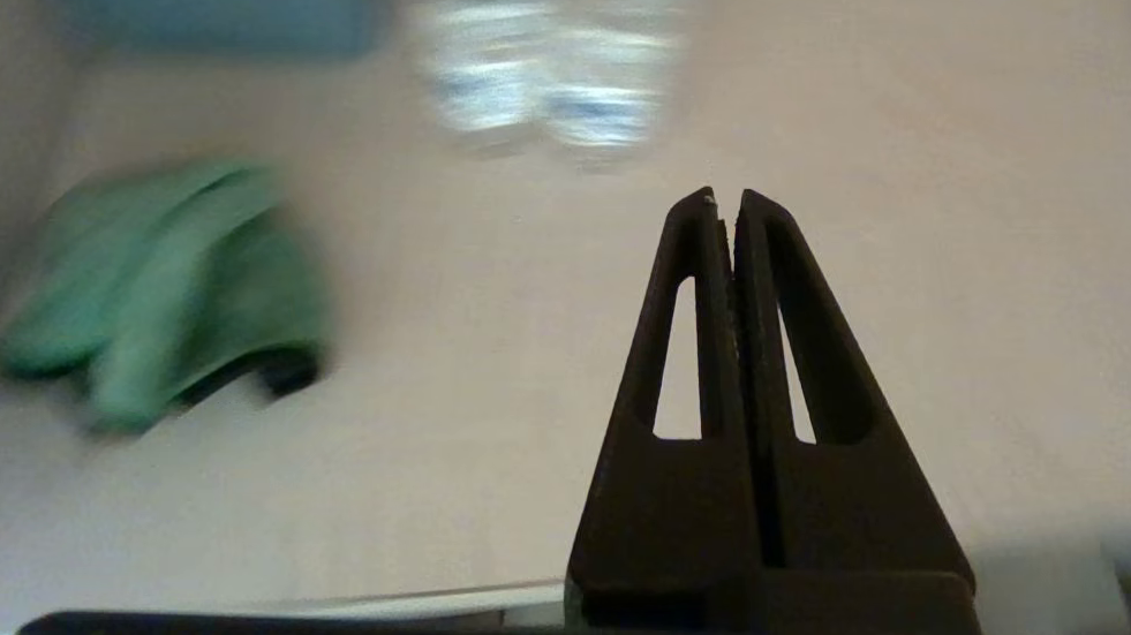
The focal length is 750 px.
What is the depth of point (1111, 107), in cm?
57.4
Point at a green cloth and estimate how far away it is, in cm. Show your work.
Position in the image: (178, 287)
Opposite edges: (102, 182), (187, 388)
Size in the image = sqrt((187 - 102)^2 + (388 - 182)^2) = 223 px
Real size: about 10.4 cm
Depth = focal length * real size / size in the image = 750 * 10.4 / 223 = 35.0 cm
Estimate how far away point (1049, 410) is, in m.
0.44
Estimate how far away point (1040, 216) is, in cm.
50.9
